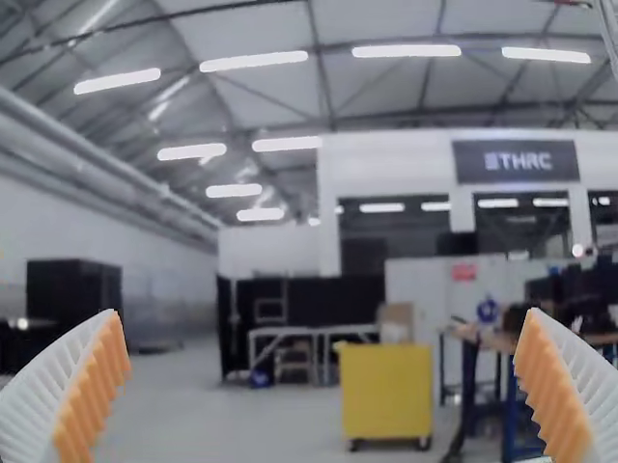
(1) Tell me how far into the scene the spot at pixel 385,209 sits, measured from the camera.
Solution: 5.964 metres, roughly.
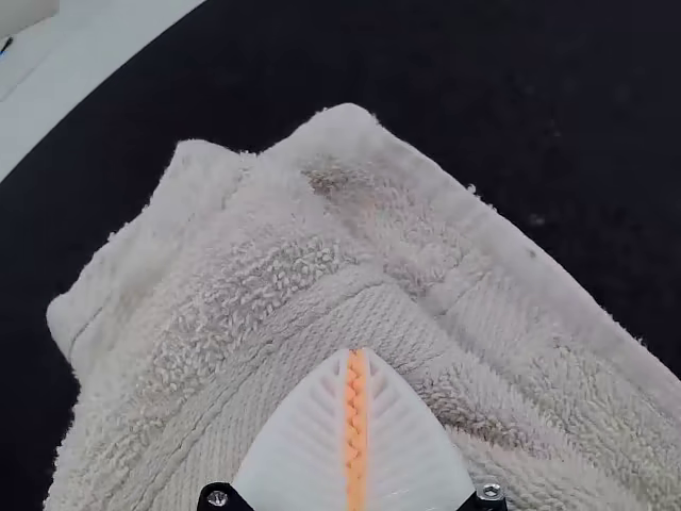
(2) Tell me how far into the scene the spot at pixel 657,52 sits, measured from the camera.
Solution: 0.187 metres, roughly.
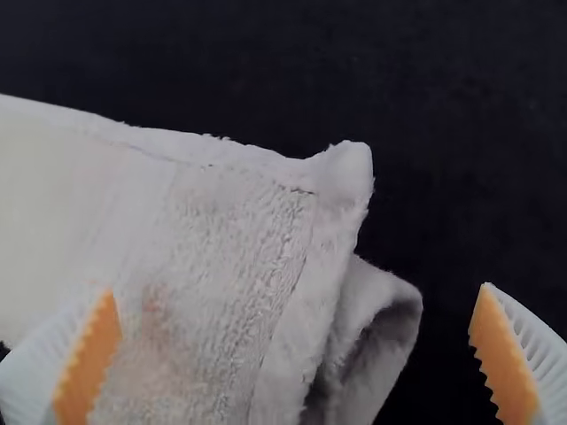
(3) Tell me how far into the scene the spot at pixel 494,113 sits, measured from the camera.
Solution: 0.136 metres, roughly.
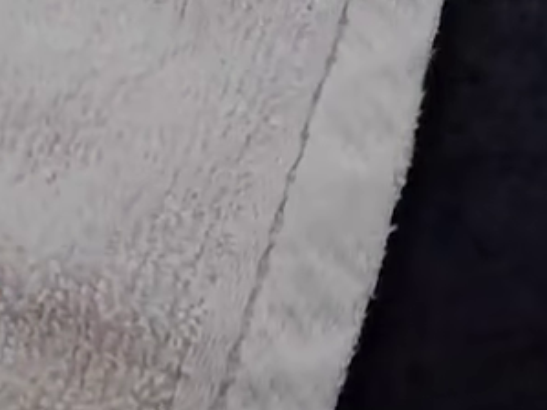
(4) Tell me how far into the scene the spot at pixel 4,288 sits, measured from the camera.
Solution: 0.129 metres, roughly.
